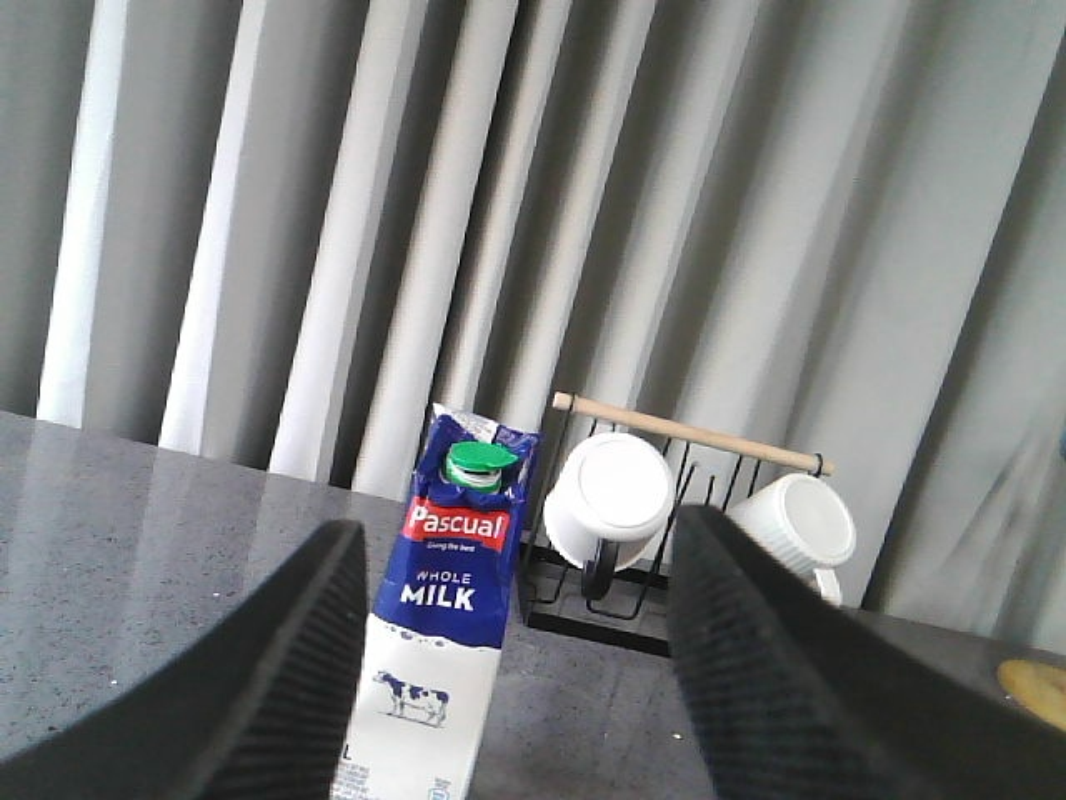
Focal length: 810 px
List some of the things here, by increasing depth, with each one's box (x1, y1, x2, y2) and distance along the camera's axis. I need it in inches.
blue and white milk carton: [330, 407, 538, 800]; 15.6 in
white mug: [543, 433, 675, 572]; 24.3 in
white mug: [726, 473, 856, 602]; 25.1 in
black wire dish rack: [518, 392, 834, 655]; 29.5 in
yellow object: [998, 660, 1066, 732]; 30.8 in

